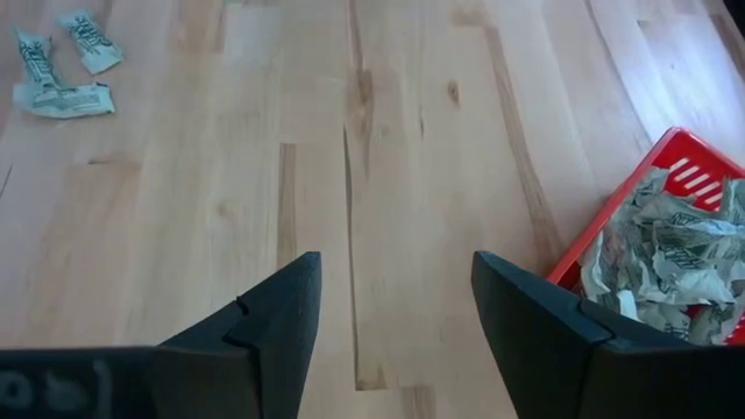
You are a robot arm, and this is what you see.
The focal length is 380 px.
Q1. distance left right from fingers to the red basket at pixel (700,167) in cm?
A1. right by 18.3 cm

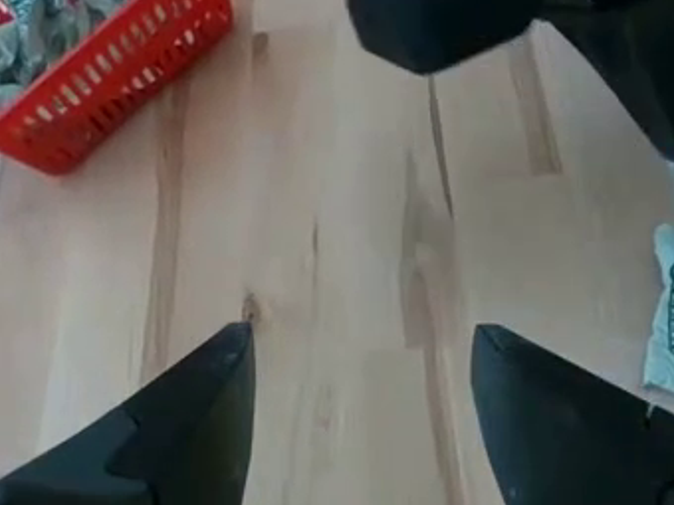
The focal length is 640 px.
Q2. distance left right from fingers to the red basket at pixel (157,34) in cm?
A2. left by 8.1 cm

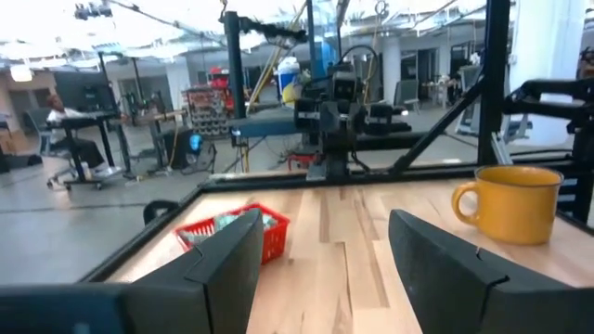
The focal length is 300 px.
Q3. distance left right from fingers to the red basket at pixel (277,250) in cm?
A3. left by 4.0 cm

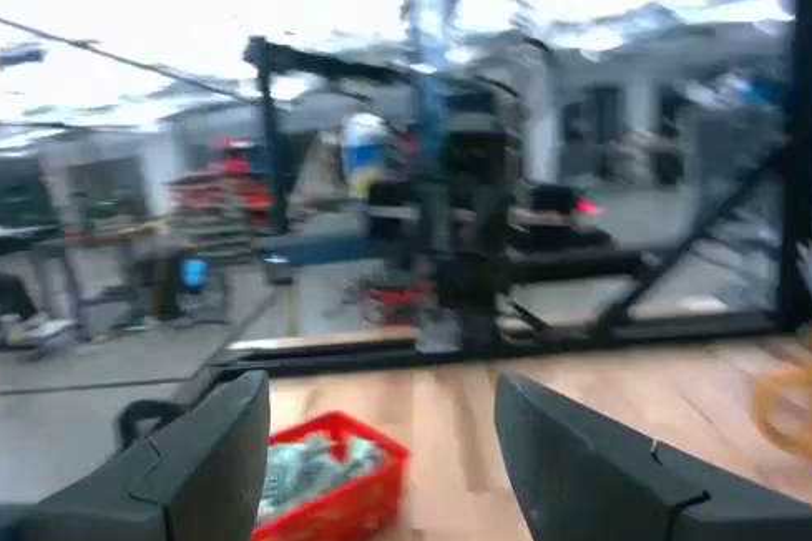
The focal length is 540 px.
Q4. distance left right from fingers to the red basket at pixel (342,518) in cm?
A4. left by 0.6 cm

